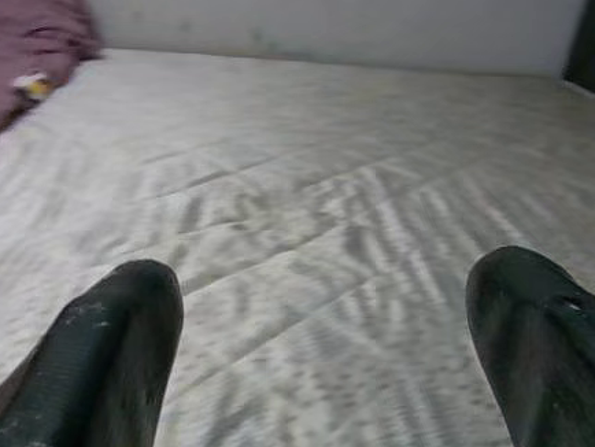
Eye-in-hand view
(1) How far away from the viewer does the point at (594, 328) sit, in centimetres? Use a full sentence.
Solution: In camera coordinates, the point at (594, 328) has a depth of 6.9cm.
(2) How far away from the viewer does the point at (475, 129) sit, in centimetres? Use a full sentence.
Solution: In camera coordinates, the point at (475, 129) has a depth of 106.7cm.
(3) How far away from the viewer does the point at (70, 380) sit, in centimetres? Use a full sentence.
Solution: In camera coordinates, the point at (70, 380) has a depth of 6.2cm.
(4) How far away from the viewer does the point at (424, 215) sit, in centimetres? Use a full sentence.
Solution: In camera coordinates, the point at (424, 215) has a depth of 70.2cm.
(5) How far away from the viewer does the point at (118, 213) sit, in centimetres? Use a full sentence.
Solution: In camera coordinates, the point at (118, 213) has a depth of 63.9cm.
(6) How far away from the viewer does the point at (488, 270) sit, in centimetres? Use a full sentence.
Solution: In camera coordinates, the point at (488, 270) has a depth of 9.8cm.
